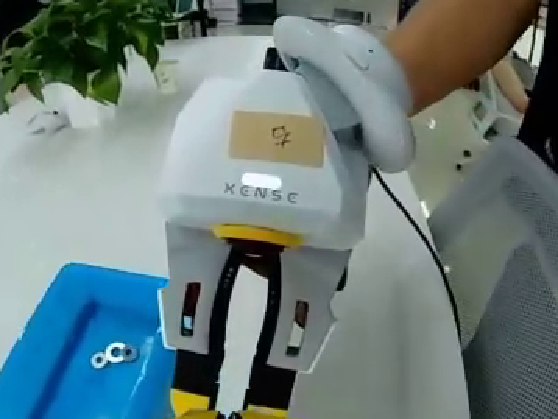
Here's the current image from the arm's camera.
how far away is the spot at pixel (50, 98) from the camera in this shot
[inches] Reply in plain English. It's about 22.7in away.
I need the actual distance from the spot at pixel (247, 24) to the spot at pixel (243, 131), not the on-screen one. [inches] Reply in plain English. Straight line: 265.1in.
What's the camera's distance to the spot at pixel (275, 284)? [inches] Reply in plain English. Approximately 5.9in.
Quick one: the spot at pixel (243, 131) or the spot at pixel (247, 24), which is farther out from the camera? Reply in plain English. That's the spot at pixel (247, 24).
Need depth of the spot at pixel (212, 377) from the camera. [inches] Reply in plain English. It's 5.6in away.
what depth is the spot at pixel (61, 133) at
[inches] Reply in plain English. Somewhere near 24.1in.
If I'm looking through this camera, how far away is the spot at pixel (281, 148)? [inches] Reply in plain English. That's 3.4in.
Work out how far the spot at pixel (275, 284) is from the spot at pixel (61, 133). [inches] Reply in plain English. Straight line: 27.5in.
